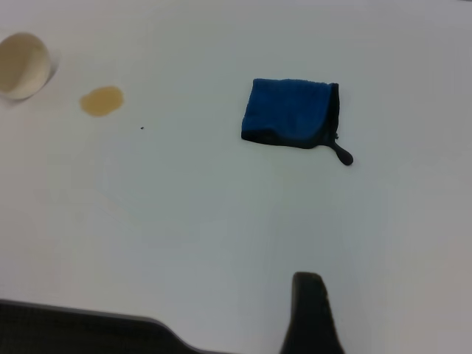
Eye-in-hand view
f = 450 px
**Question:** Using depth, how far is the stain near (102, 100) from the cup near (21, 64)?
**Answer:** About 128 mm apart.

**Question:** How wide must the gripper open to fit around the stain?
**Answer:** Looks like 58 mm.

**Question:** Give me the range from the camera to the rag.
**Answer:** That's 596 mm.

